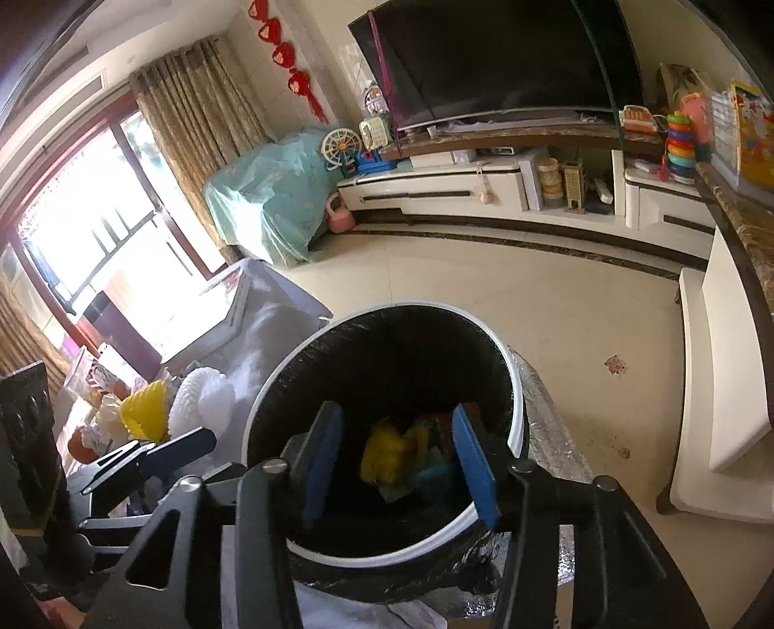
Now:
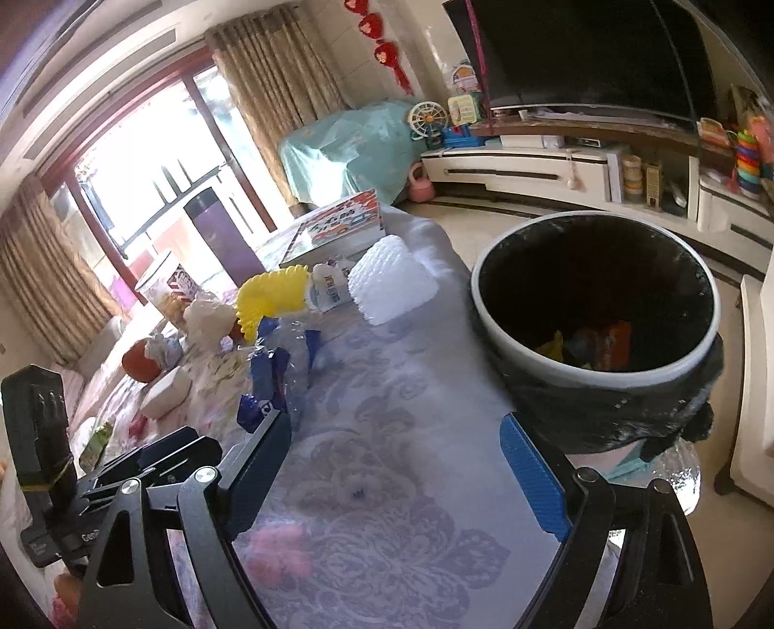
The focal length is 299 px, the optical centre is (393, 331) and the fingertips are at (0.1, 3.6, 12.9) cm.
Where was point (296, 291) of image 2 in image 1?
[158, 406]
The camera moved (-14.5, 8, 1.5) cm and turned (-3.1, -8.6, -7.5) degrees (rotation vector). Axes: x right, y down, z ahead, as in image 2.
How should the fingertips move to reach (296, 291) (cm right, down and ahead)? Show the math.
In image 1: (158, 406)
Lens distortion: too large to triangulate
Depth ≈ 29.1 cm
Right of the camera ≈ -9.9 cm
Down from the camera ≈ -4.2 cm
From the fingertips = (right, down, depth) - fingertips = (-9.9, -4.2, 29.1) - (0.1, 3.6, 12.9) = (-10.0, -7.8, 16.2) cm
Would closing now pinch that exact spot? no
